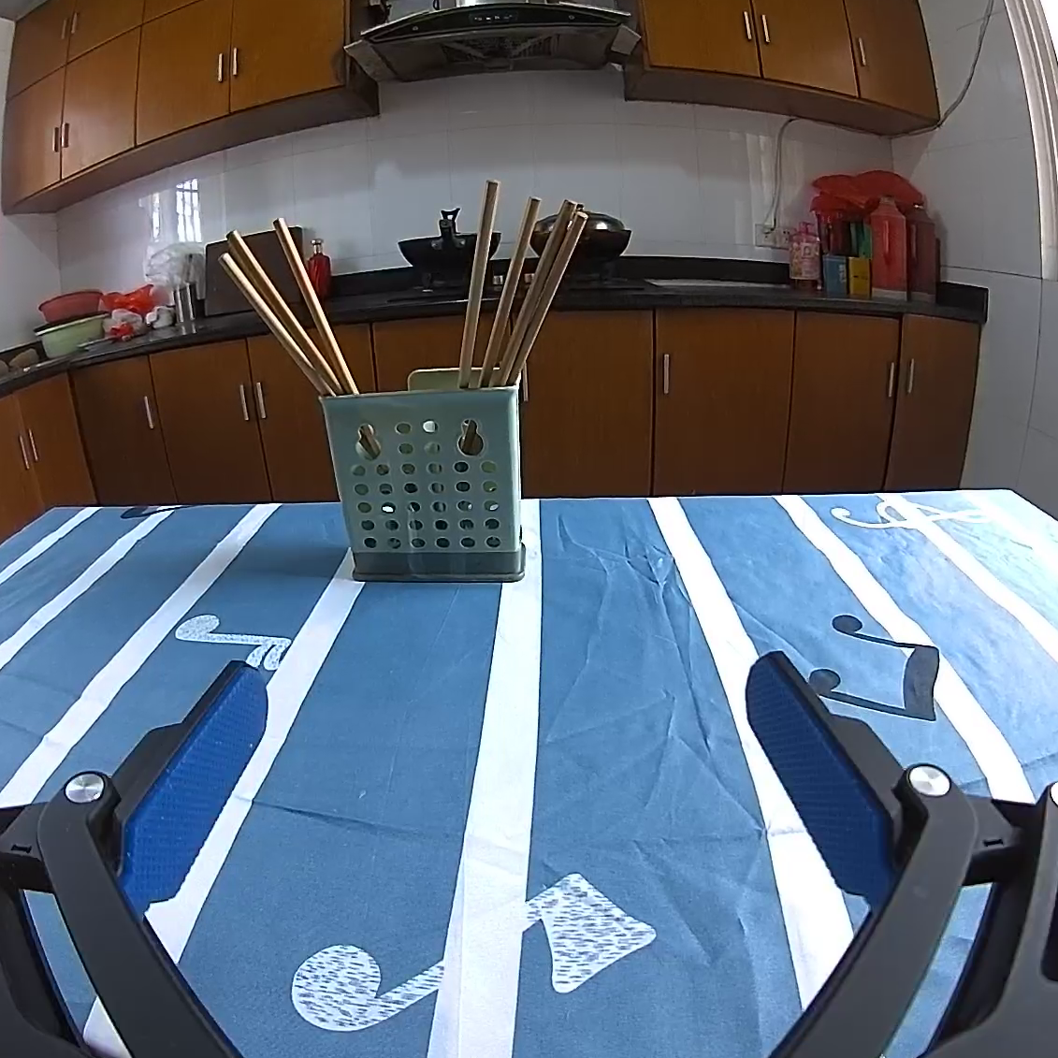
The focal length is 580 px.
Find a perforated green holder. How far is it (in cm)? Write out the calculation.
Position in the image: (427, 507)
Opposite edges: (418, 371), (426, 579)
Span in the image = √((426 - 418)² + (579 - 371)²) = 208 px
Physical span ≈ 15.7 cm
Depth = focal length × physical span / span in the image = 580 × 15.7 / 208 = 43.8 cm
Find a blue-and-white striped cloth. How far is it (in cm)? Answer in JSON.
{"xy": [506, 853], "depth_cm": 21.1}
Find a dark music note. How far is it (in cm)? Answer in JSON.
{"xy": [921, 667], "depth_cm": 28.5}
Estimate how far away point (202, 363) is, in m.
1.542
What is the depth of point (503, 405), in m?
0.368
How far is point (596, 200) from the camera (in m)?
1.858
